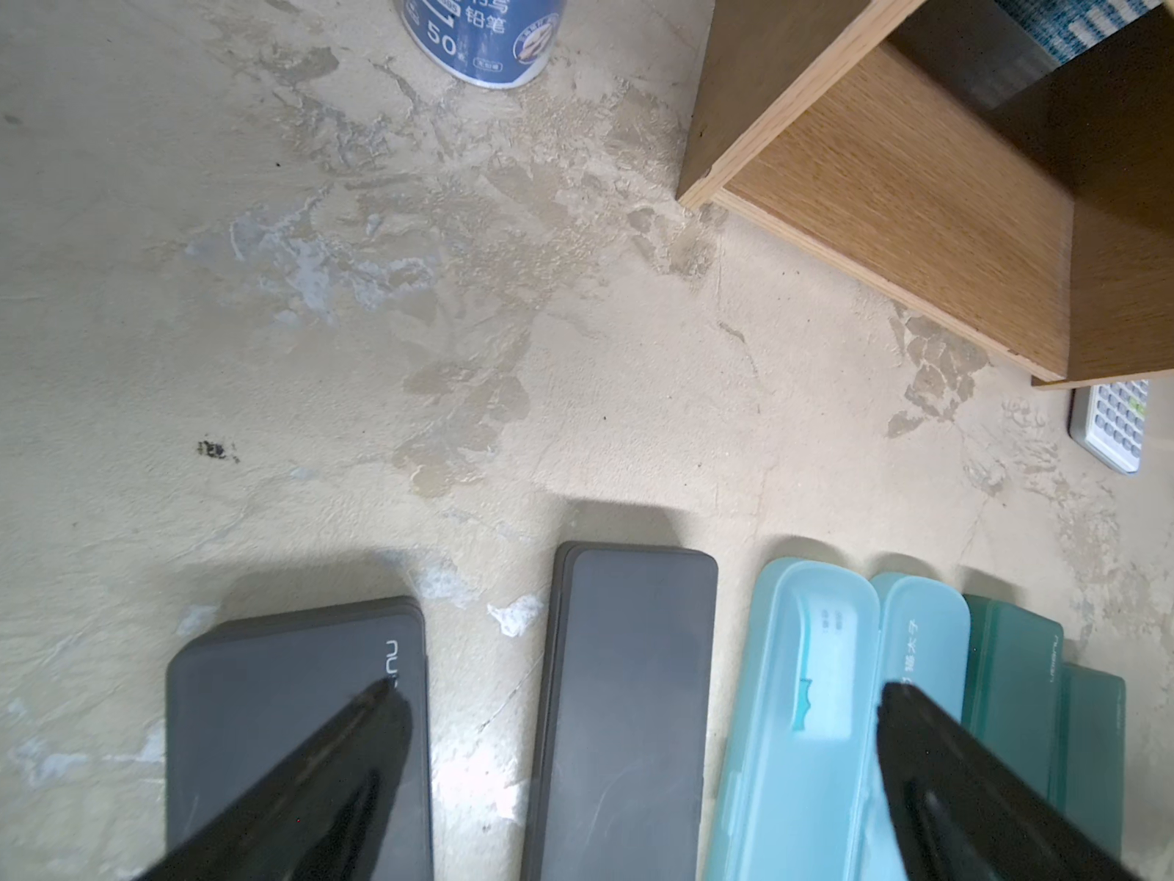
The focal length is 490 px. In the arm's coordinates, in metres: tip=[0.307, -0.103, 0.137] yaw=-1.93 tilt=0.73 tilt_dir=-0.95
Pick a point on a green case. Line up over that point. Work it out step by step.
Green case: pixel (1015, 640)
Where the gripper would land: (517, 592)
Gap right in the image ~ 0.295 m
Gap up in the image ~ -0.048 m
Image right, in the arm's axes = (cos(yaw), sin(yaw)) = (cos(-1.93), sin(-1.93)) = (-0.352, -0.936)
Image up, in the arm's axes = (-sin(yaw), cos(yaw)) = (0.936, -0.352)
Move = gap right * image right + gap up * image up = 0.295 * (-0.352, -0.936) + (-0.048) * (0.936, -0.352) = (-0.149, -0.259) m
Goal = tip + move = (0.307, -0.103) + (-0.149, -0.259) = (0.158, -0.362) m
Length of the move = sqrt((-0.149)**2 + (-0.259)**2) = 0.299 m
Lined up before moving (within 0.02 m)? 0.299 >= 0.02, so no
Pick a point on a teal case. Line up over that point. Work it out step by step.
Teal case: pixel (843, 634)
Where the gripper would land: (517, 592)
Gap right in the image ~ 0.163 m
Gap up in the image ~ -0.031 m
Image right, in the arm's axes = (cos(yaw), sin(yaw)) = (cos(-1.93), sin(-1.93)) = (-0.352, -0.936)
Image up, in the arm's axes = (-sin(yaw), cos(yaw)) = (0.936, -0.352)
Move = gap right * image right + gap up * image up = 0.163 * (-0.352, -0.936) + (-0.031) * (0.936, -0.352) = (-0.086, -0.142) m
Goal = tip + move = (0.307, -0.103) + (-0.086, -0.142) = (0.221, -0.245) m
Length of the move = sqrt((-0.086)**2 + (-0.142)**2) = 0.166 m
Lined up before moving (within 0.02 m)? 0.166 >= 0.02, so no
